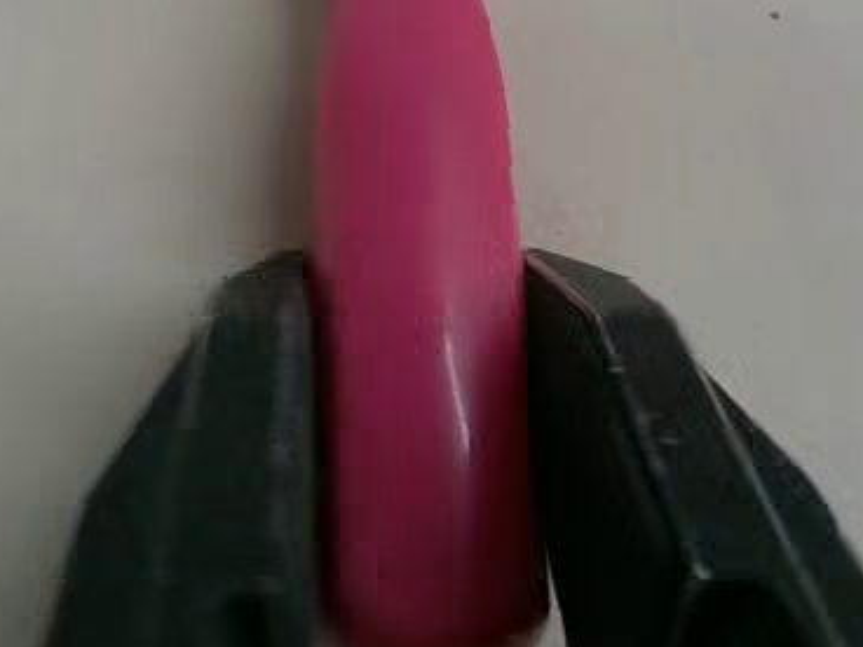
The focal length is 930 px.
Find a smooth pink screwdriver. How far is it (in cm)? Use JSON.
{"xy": [437, 598], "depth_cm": 7.3}
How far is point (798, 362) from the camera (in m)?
0.099
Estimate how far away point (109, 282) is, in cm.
9.3
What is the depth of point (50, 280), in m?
0.094
